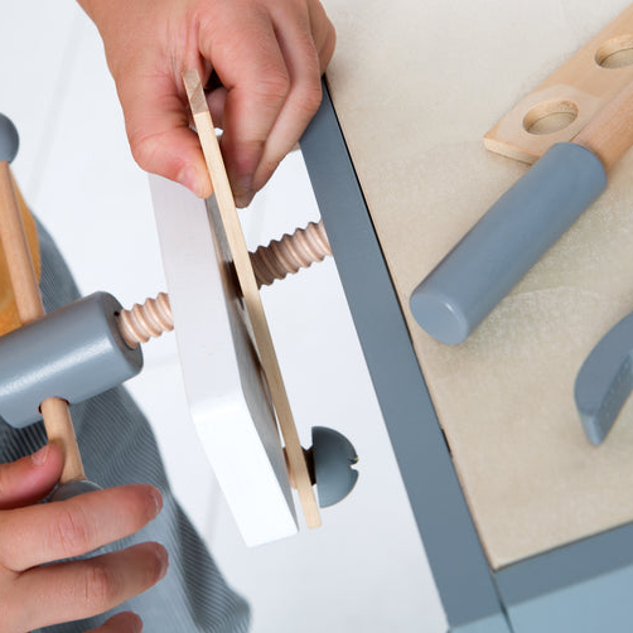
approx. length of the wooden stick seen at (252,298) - 5.6in
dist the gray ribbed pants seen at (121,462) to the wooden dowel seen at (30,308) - 6.7in
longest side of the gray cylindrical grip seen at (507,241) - 2.7in
